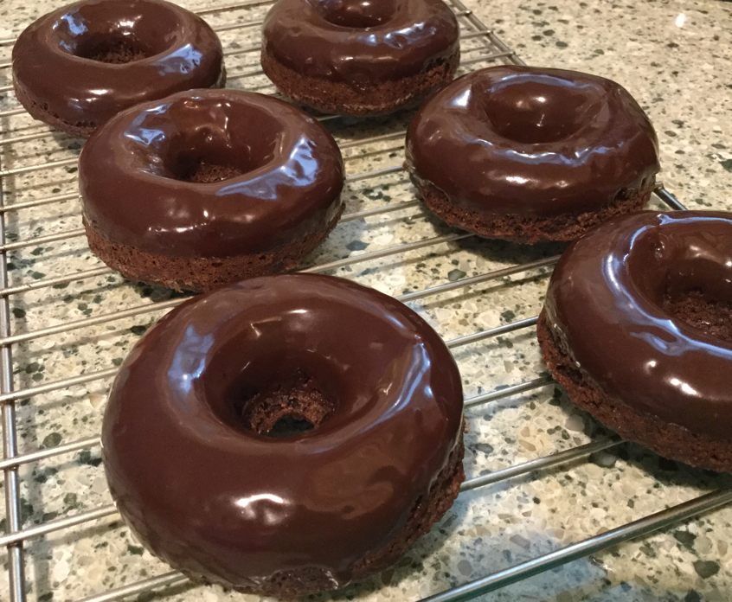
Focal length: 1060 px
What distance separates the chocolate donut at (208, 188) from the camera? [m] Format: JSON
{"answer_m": 0.309}
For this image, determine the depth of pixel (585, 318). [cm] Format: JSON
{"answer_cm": 28.1}
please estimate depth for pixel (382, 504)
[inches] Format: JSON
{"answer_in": 9.7}
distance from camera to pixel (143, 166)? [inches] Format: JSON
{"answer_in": 12.6}
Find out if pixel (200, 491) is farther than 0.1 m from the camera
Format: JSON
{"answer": true}
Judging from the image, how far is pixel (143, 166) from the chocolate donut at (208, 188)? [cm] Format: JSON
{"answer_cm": 2.5}
